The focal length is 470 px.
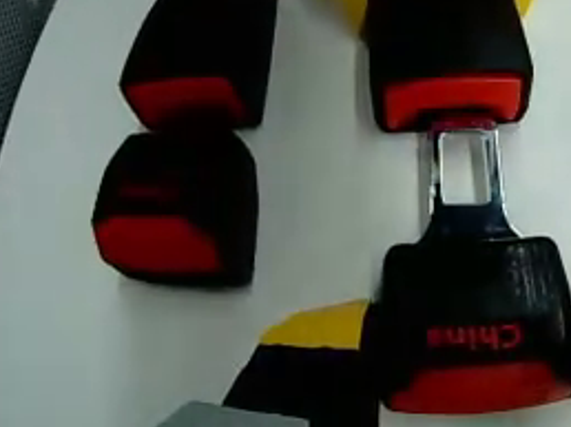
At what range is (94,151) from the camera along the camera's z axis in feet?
0.63

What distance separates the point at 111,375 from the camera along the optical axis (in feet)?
0.51

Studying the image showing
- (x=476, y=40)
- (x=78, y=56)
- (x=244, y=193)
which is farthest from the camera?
(x=78, y=56)

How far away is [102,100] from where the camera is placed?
20.1 cm

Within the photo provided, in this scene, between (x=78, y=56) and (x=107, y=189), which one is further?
(x=78, y=56)

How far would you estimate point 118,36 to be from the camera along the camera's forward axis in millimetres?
215

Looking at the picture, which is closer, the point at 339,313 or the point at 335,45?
the point at 339,313

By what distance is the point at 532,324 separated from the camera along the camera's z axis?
0.335ft

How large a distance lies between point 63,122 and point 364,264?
155 millimetres

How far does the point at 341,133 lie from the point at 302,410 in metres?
0.10

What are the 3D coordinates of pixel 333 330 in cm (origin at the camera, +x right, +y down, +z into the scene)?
(0.9, 2.6, 10.2)

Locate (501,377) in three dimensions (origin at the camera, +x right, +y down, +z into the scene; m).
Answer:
(0.048, 0.042, 0.101)

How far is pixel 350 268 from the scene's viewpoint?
0.14 metres

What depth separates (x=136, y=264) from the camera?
0.470ft

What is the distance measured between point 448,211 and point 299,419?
0.08 metres

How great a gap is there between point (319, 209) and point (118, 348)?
9.0 centimetres

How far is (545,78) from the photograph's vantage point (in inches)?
5.60

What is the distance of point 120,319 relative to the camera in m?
0.16

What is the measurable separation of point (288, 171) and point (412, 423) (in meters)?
0.09

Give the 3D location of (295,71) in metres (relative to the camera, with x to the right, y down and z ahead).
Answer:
(0.003, -0.053, 0.174)

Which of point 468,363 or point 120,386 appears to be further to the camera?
point 120,386

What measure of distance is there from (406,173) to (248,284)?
0.204 ft

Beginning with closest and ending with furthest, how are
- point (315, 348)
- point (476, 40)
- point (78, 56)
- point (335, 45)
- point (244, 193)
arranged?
point (315, 348) → point (476, 40) → point (244, 193) → point (335, 45) → point (78, 56)
